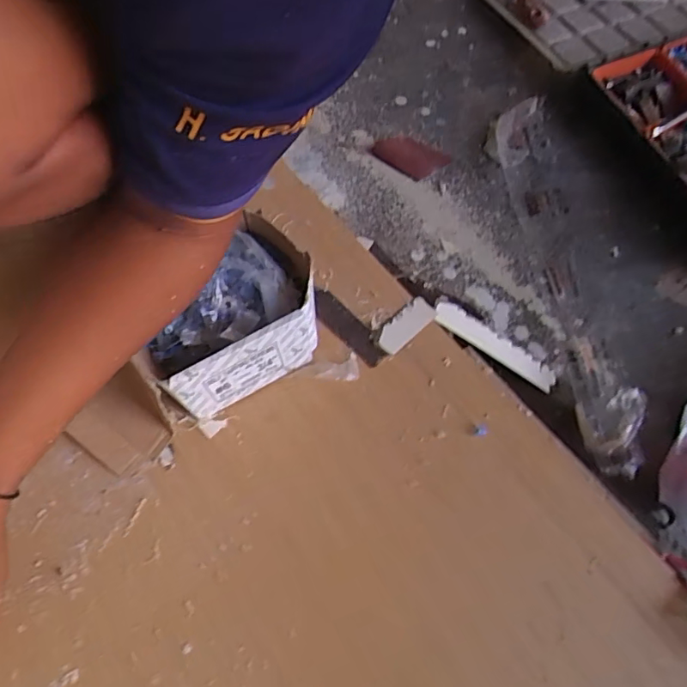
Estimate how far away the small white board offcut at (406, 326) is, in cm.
51.4
